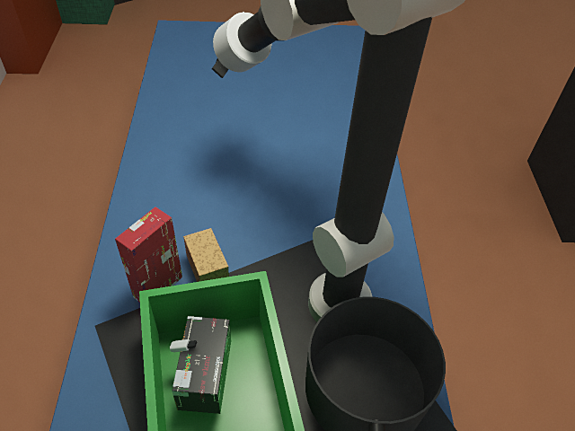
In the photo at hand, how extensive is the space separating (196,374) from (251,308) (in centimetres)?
16.5

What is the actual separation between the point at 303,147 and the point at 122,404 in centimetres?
67.4

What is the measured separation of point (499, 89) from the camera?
2.526 m

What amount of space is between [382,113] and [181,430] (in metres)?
0.557

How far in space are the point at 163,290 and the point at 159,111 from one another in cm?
60.9

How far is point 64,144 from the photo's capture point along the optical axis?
7.138ft

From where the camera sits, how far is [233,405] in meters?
0.865

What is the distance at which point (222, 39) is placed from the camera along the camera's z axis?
2.937ft

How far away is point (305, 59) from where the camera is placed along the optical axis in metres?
1.499

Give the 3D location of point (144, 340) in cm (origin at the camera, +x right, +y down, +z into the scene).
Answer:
(-20.8, 18.2, 80.3)

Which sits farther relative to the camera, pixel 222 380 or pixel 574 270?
pixel 574 270

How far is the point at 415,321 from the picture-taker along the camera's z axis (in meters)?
0.864

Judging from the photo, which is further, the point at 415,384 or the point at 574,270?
the point at 574,270

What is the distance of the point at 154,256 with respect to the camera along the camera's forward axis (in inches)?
35.73

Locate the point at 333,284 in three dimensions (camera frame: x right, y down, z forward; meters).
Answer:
(0.075, 0.111, 0.898)

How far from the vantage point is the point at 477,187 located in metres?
2.110

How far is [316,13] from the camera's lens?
68.7 centimetres

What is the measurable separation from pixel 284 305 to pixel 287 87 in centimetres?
64.8

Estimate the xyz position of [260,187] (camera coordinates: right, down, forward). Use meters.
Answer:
(-0.059, -0.060, 1.181)

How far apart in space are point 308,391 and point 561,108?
1590 millimetres
